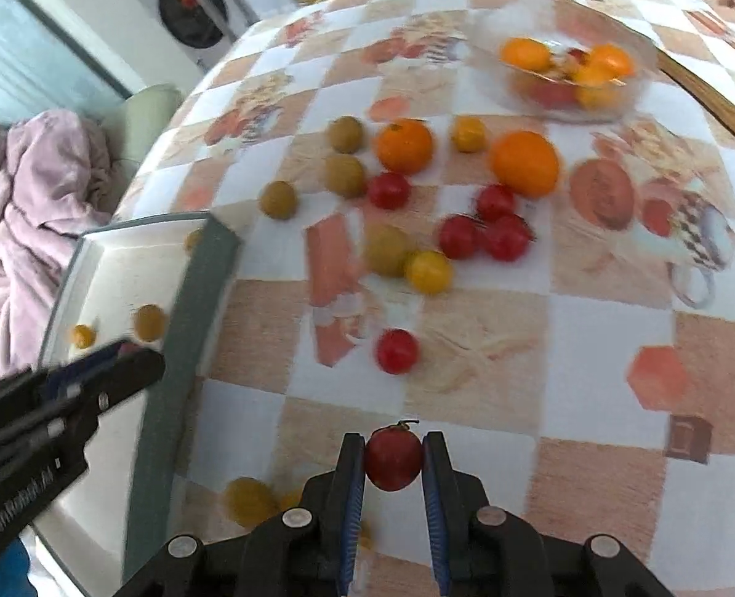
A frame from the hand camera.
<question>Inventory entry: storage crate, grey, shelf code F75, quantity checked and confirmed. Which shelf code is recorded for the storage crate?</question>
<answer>Shelf code F75</answer>
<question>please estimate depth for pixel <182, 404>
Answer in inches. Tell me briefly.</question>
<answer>It's roughly 8.3 inches from the lens.</answer>
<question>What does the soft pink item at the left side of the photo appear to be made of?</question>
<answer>It appears to be made of soft, fluffy fabric.</answer>
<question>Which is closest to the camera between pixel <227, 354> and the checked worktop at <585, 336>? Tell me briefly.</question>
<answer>The checked worktop at <585, 336>.</answer>
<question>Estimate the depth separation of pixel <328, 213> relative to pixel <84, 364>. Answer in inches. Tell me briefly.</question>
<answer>Roughly 3.7 inches farther from the camera.</answer>
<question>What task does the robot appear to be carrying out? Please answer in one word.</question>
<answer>Sorting</answer>
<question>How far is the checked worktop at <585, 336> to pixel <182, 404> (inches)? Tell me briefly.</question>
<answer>It's about 9.0 inches.</answer>
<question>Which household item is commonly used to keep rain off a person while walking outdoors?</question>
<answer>An umbrella</answer>
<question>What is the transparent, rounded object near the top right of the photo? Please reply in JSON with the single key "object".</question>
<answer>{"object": "bowl"}</answer>
